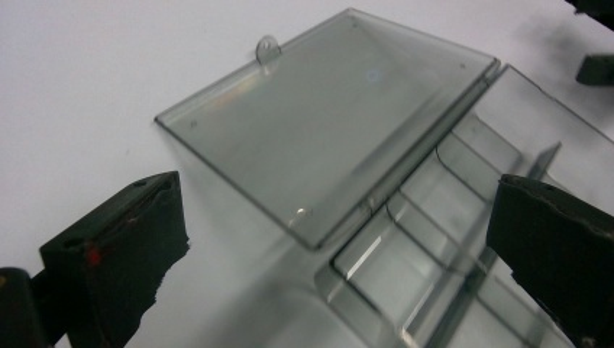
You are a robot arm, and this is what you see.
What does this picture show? A clear plastic compartment box lies open on a white surface, with dark gripper fingers at the edges of the view.
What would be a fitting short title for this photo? Open clear organizer between gripper fingers
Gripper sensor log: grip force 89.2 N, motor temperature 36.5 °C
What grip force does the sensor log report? 89.2 N
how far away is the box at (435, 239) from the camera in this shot 18.4 centimeters
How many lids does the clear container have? The clear container has one lid.
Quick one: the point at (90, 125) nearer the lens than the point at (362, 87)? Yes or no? Yes
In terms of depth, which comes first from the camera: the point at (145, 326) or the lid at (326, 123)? The point at (145, 326)
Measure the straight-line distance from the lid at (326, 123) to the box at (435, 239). 9.8 centimeters
